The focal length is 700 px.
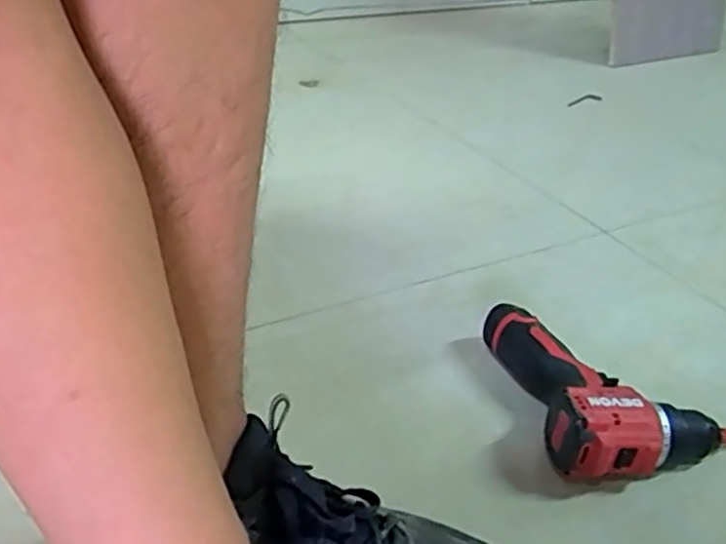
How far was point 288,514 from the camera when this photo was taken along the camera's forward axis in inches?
14.58

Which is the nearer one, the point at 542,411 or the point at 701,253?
the point at 542,411

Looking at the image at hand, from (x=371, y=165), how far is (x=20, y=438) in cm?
85.6

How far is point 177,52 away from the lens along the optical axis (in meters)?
0.291

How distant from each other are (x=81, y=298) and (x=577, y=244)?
0.723m

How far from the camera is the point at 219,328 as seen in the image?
357 millimetres

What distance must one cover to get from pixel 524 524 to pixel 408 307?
0.906 feet

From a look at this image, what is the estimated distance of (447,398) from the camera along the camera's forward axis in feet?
2.001

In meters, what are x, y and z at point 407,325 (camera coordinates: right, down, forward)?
(0.045, 0.053, 0.700)

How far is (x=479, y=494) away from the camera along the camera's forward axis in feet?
1.723

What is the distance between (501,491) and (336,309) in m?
0.258

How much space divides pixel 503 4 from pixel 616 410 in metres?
1.597

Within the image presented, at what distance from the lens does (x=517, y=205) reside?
3.197 ft

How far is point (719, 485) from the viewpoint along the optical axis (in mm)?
532

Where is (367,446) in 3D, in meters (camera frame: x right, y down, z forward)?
(0.004, 0.140, 0.567)

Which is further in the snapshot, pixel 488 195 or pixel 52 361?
pixel 488 195

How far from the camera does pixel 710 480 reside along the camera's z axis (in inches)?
21.16

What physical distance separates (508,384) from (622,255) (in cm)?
29.5

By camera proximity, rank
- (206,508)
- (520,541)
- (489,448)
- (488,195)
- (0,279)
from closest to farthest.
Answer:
(0,279) < (206,508) < (520,541) < (489,448) < (488,195)

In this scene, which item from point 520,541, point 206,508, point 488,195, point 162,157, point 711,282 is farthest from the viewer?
point 488,195

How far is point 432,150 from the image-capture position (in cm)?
114.2

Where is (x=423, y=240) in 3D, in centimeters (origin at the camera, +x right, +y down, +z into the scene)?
(8.1, -4.2, 92.5)

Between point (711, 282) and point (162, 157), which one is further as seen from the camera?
point (711, 282)
